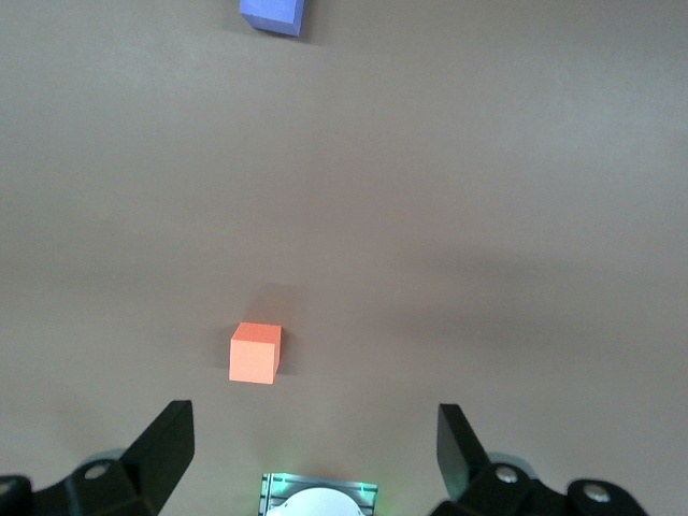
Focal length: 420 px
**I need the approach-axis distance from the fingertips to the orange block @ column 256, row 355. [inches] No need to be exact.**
15 inches

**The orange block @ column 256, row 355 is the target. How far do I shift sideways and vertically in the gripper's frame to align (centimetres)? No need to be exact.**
left: 11 centimetres / down: 11 centimetres

